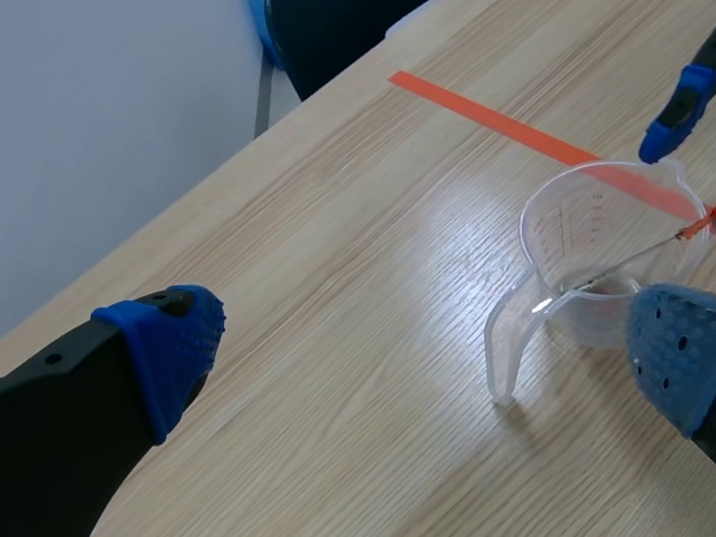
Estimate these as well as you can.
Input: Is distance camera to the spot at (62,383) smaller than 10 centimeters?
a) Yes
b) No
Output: a)
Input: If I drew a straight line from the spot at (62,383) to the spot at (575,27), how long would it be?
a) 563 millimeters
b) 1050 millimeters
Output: a)
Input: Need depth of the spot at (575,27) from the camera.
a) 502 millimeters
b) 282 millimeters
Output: a)
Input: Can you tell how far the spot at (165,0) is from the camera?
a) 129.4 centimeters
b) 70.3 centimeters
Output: a)
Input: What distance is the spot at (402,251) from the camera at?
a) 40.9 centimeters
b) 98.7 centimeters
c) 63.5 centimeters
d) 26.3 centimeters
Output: a)
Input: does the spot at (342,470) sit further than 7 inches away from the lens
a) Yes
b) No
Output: a)
